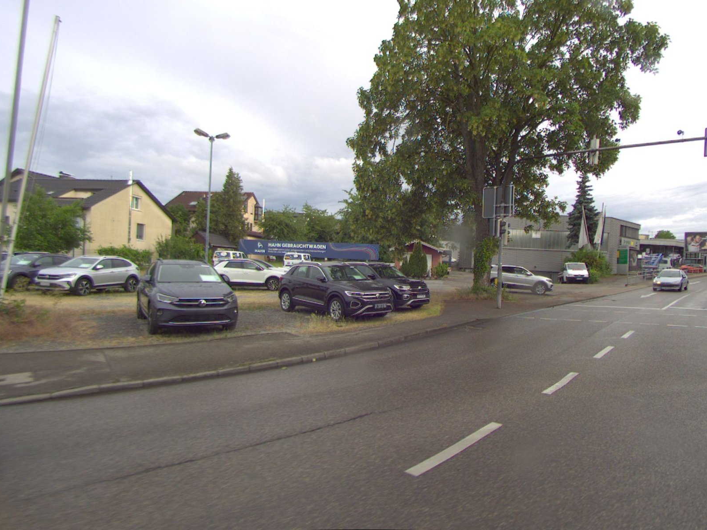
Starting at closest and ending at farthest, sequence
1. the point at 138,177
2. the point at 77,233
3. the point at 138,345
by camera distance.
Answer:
the point at 138,345, the point at 77,233, the point at 138,177

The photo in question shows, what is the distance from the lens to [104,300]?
1455cm

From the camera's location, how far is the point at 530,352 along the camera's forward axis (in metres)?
8.17

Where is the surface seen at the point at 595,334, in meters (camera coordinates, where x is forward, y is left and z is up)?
(10.27, -5.83, -1.59)

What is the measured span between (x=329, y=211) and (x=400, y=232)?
188 ft

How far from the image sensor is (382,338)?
919 cm

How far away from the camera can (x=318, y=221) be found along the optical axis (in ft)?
249

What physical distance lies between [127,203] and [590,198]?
50145 millimetres

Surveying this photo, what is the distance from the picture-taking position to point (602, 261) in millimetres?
50891

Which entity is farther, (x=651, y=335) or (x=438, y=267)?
(x=438, y=267)

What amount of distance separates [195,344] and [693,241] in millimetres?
72866

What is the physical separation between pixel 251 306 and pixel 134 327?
4.86 meters

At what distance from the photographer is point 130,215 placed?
1695 inches

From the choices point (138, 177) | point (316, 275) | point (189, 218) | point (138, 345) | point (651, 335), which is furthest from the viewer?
point (189, 218)

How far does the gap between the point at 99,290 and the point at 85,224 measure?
18.7 m

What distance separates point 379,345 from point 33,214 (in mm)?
31917

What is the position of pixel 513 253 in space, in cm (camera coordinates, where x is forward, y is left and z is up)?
(5614, -2083, 144)

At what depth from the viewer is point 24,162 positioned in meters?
9.90

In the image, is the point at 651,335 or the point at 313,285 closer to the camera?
the point at 651,335

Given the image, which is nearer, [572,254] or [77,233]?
[77,233]

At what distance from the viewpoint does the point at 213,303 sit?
8.99 metres

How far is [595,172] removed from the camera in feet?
66.2

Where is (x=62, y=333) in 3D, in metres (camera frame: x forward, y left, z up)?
(8.33, 5.47, -1.24)
